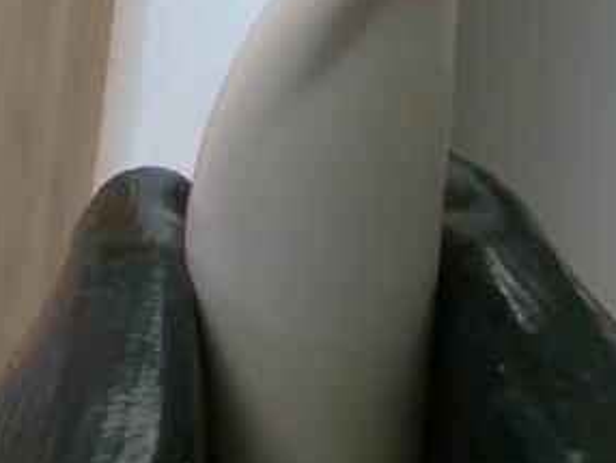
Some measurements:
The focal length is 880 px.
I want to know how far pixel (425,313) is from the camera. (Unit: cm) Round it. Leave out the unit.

7

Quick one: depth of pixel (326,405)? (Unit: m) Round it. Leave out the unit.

0.07

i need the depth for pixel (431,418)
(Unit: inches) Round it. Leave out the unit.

3

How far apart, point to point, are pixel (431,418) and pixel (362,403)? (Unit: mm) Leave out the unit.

6

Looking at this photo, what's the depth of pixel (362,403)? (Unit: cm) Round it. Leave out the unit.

7

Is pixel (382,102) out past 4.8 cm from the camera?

yes

